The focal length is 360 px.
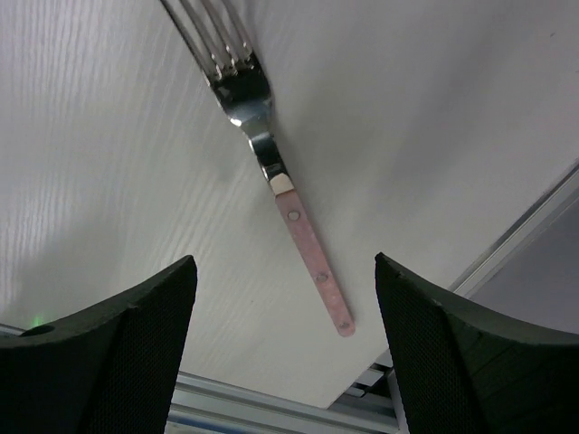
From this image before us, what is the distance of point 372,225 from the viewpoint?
19.0 centimetres

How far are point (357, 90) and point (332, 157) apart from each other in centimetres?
3.2

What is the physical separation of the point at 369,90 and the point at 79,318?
0.443ft

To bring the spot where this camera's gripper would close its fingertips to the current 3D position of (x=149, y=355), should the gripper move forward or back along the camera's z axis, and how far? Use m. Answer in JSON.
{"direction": "back", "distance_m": 0.050}

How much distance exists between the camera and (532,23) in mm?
140

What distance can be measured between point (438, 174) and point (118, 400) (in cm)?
16.1

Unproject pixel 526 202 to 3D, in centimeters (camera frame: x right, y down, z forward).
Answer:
(12.6, -0.8, 18.5)

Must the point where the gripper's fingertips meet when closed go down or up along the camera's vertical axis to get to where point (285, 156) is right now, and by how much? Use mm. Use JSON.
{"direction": "up", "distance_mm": 50}

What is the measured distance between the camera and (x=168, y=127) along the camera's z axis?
0.521ft

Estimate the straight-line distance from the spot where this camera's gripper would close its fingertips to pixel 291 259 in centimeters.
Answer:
5.2

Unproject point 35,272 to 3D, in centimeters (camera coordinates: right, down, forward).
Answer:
(-14.6, 3.2, 20.2)

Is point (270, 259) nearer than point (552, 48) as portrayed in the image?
No

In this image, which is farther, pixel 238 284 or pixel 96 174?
pixel 238 284

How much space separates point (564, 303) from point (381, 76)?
19.1 centimetres

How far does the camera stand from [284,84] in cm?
15.0

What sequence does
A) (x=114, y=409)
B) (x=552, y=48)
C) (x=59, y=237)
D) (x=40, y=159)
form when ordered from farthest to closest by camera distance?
(x=59, y=237)
(x=40, y=159)
(x=552, y=48)
(x=114, y=409)

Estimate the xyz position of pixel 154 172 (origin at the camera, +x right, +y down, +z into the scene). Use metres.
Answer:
(-0.064, -0.022, 0.170)

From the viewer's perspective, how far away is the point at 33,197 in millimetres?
176

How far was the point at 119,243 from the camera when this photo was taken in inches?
7.58

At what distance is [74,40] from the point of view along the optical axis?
0.14m

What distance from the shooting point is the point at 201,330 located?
231 mm

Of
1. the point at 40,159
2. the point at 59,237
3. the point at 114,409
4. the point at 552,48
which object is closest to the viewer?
the point at 114,409

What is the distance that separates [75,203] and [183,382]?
15.6 cm

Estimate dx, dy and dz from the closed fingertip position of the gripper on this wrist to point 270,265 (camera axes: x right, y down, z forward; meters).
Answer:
(-0.008, 0.006, 0.054)

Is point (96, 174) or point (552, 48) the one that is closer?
point (552, 48)

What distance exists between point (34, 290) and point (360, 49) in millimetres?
223

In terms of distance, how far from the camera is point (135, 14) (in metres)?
0.14
